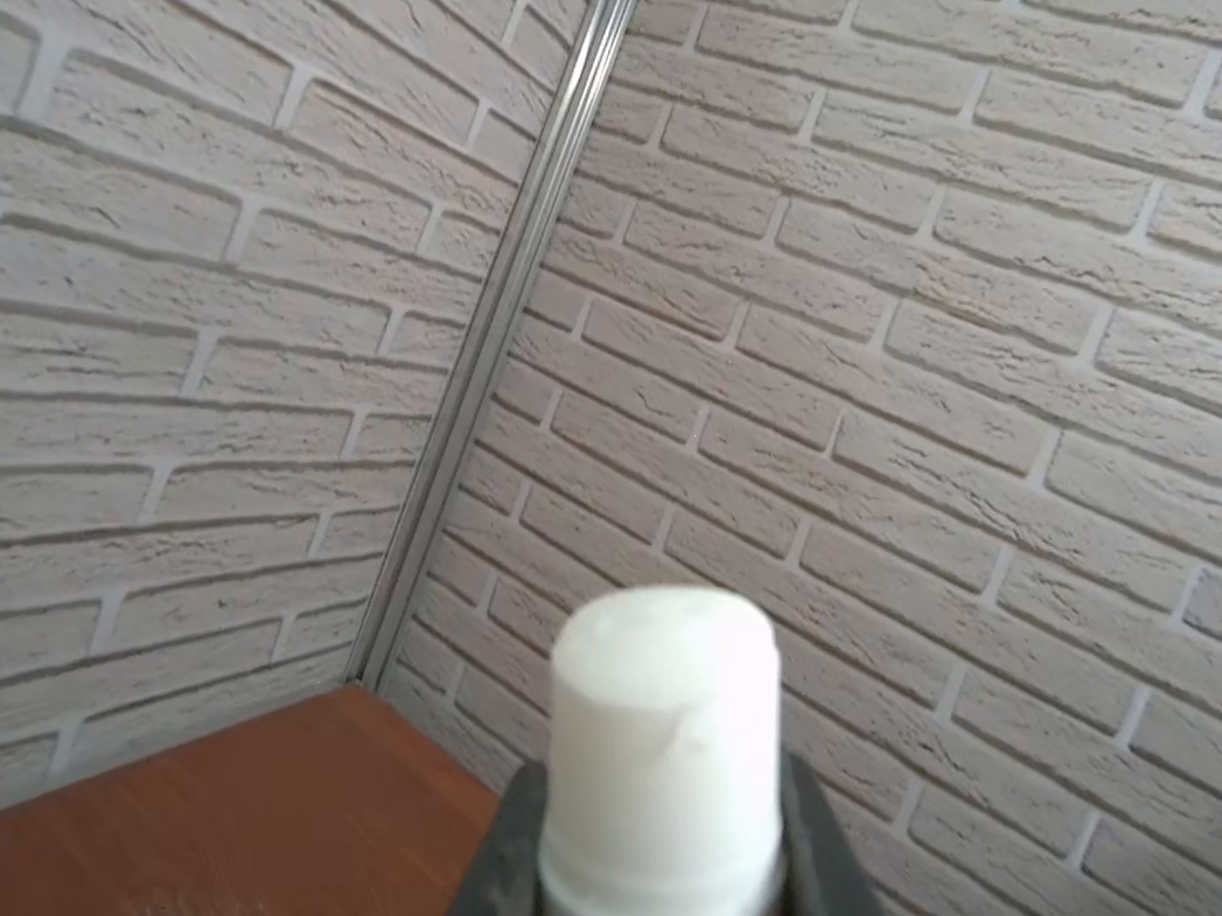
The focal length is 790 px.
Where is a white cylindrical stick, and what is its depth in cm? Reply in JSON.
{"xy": [656, 858], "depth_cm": 7.0}
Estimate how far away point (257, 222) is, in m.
0.56
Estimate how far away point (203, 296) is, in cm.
54.3
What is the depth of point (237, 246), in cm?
55.1
